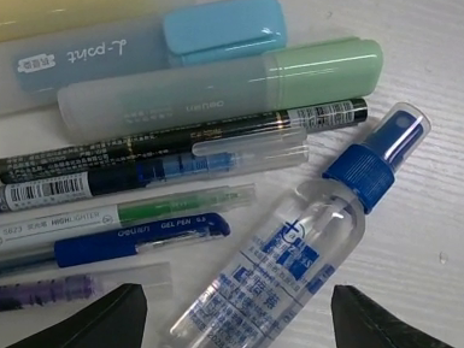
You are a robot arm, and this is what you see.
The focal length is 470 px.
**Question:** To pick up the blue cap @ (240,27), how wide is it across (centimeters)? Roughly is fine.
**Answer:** 2

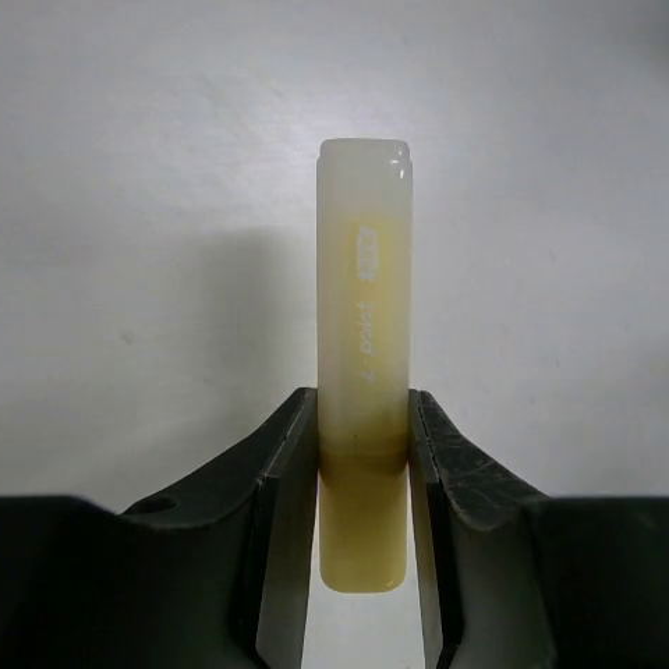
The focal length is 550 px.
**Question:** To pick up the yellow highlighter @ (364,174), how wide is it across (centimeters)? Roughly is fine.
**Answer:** 2

